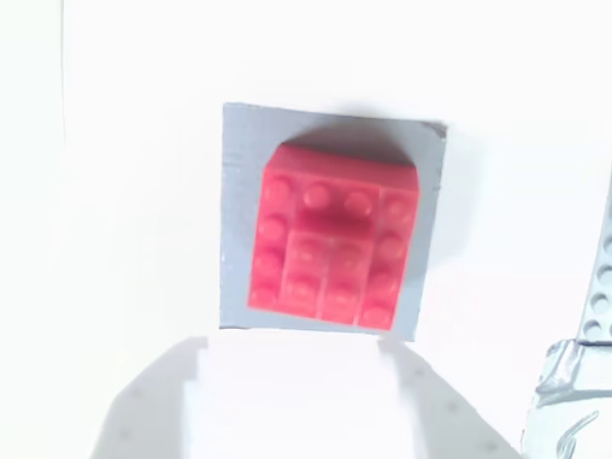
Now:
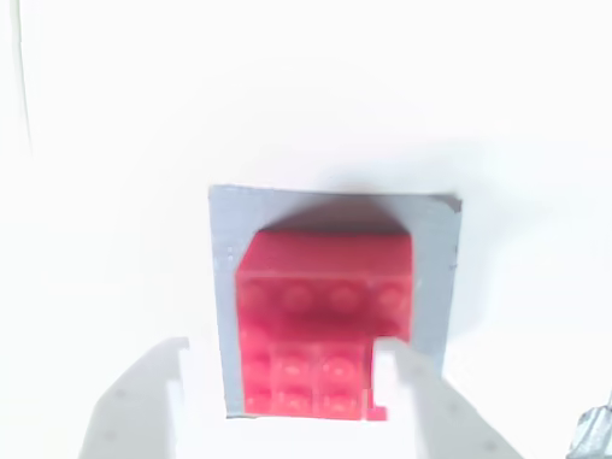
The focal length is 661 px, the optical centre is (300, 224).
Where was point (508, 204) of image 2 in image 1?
[488, 135]
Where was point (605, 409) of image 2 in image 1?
[573, 341]
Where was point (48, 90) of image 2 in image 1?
[86, 13]
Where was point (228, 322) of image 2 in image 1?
[230, 232]
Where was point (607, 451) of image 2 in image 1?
[576, 386]
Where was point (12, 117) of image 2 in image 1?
[49, 36]
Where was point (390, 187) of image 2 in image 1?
[385, 112]
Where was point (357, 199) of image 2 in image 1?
[355, 121]
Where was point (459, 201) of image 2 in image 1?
[444, 128]
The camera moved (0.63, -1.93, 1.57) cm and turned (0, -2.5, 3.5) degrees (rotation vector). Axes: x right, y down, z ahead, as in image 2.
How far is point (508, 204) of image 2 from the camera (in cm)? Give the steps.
Match in image 1: (488, 135)
Lens distortion: too large to triangulate
Depth ≈ 12.7 cm
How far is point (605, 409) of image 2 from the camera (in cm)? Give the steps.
Match in image 1: (573, 341)
Lens distortion: too large to triangulate
Depth ≈ 14.1 cm
